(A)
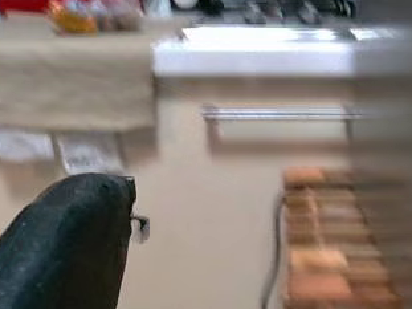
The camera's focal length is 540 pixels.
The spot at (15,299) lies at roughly 65 mm from the camera.
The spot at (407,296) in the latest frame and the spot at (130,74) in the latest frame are 412 mm apart.
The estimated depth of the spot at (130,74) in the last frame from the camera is 663 mm.
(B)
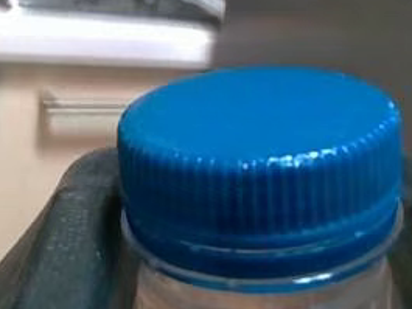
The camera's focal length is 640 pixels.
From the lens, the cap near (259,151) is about 62 mm away.
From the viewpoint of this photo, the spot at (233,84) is 83 mm away.
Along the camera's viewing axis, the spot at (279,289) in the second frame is 64 mm out.
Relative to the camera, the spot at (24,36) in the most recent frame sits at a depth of 617 mm.
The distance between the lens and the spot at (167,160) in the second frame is 63 mm.
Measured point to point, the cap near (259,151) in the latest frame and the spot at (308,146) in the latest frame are 5 mm apart.
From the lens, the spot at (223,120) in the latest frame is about 70 mm away.
